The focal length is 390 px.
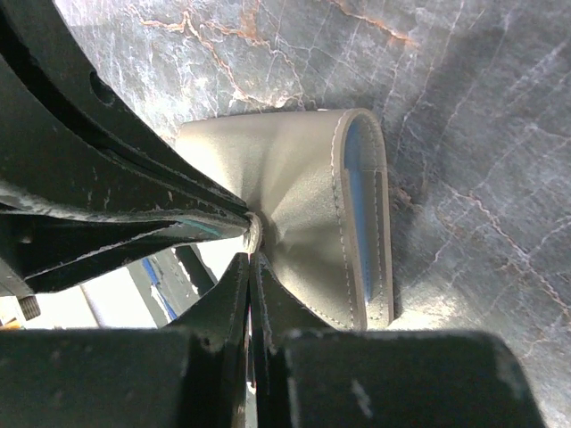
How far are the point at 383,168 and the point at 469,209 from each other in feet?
0.089

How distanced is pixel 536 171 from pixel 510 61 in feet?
0.085

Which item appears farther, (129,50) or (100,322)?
(100,322)

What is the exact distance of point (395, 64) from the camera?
0.111 metres

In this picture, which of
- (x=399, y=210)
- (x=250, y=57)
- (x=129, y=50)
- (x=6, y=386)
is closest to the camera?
(x=6, y=386)

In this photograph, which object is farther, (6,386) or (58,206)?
(58,206)

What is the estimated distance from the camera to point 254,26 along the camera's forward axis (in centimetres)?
14.6

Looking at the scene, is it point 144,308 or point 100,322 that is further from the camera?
point 100,322

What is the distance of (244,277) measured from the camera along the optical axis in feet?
0.372

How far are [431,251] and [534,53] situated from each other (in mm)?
58

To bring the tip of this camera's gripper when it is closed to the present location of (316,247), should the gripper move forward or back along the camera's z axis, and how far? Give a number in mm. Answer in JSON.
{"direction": "back", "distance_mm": 22}

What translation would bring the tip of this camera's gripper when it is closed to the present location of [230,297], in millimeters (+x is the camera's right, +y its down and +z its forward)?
(0, 3, -52)

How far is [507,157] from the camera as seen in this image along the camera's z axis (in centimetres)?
9.8

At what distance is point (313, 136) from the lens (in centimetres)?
11.6

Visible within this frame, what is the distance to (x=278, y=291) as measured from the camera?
0.335 ft

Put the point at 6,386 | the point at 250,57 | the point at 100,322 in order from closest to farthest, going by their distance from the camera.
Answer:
1. the point at 6,386
2. the point at 250,57
3. the point at 100,322

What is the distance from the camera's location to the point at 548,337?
0.105 m

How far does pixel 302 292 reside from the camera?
0.136 metres

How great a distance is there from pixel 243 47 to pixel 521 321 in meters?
0.133

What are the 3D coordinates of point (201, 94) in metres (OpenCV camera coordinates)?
(-0.042, -0.059, 0.186)

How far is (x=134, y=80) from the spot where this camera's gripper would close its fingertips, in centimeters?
15.7

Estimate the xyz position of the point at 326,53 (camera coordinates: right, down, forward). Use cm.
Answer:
(1.3, -5.2, 12.6)

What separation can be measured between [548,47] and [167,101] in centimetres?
18.0

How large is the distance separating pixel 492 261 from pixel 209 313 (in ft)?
0.253

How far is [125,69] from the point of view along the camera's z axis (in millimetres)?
242

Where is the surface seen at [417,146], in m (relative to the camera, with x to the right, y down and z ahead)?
(0.038, -0.019, 0.114)

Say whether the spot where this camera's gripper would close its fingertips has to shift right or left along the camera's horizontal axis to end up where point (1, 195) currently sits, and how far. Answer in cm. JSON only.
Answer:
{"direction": "left", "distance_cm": 3.0}
